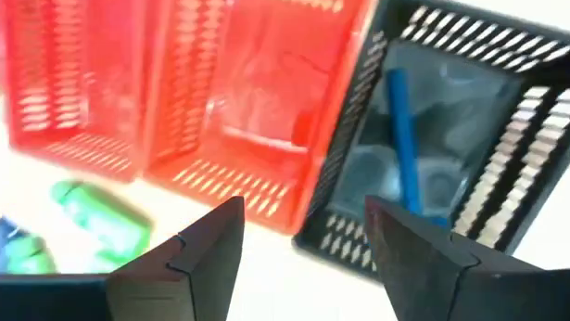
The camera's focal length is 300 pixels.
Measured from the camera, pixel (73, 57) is 0.247 metres away.
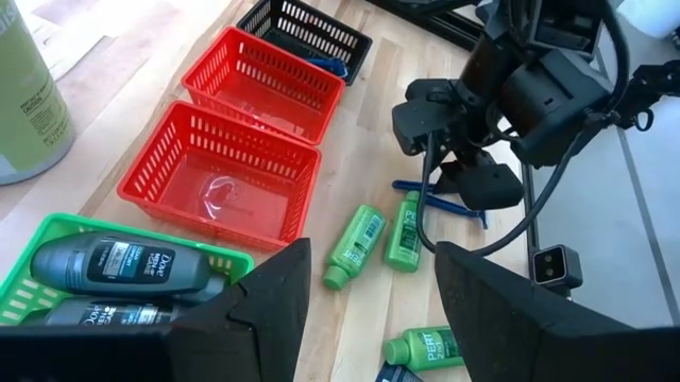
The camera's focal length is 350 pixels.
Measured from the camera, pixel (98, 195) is 0.317 metres away.
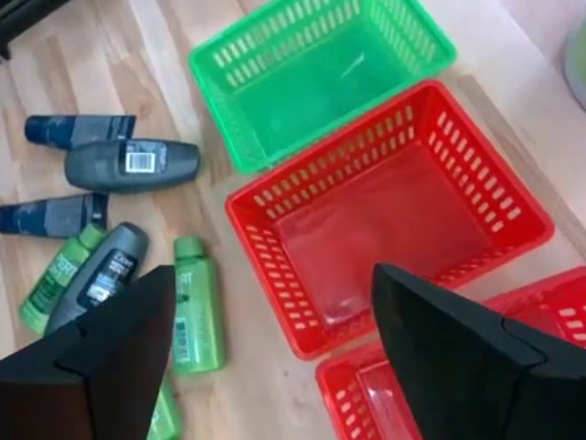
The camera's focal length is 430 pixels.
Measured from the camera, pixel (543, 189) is 0.295 metres away.
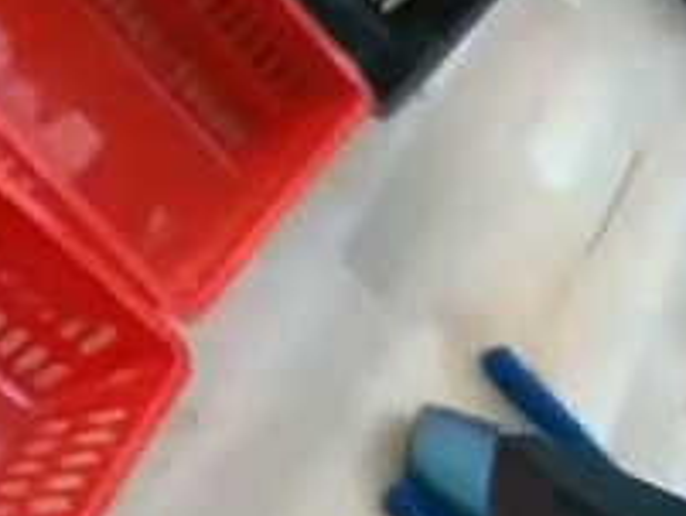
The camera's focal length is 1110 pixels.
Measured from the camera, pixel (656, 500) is 0.094 metres away.
